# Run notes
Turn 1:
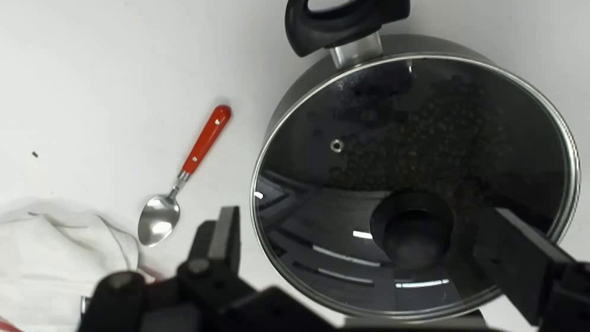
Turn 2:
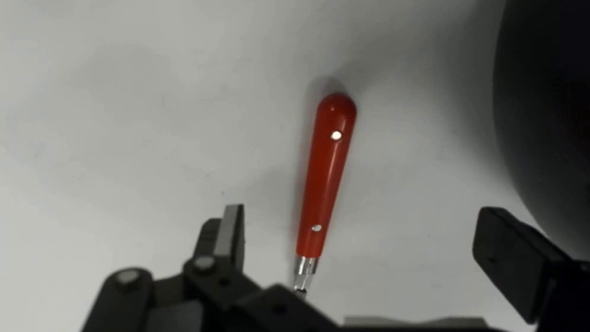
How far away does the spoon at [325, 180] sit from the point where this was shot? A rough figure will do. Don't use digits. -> Twenty-one centimetres
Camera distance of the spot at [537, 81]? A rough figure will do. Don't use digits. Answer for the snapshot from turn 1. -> Forty-one centimetres
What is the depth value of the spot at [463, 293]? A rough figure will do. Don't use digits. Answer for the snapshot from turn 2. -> Twenty-six centimetres
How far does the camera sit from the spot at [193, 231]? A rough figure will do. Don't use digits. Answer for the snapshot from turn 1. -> Fifty centimetres
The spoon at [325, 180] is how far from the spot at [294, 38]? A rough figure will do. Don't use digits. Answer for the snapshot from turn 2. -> Seven centimetres
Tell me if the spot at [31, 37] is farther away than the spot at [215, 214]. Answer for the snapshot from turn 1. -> No
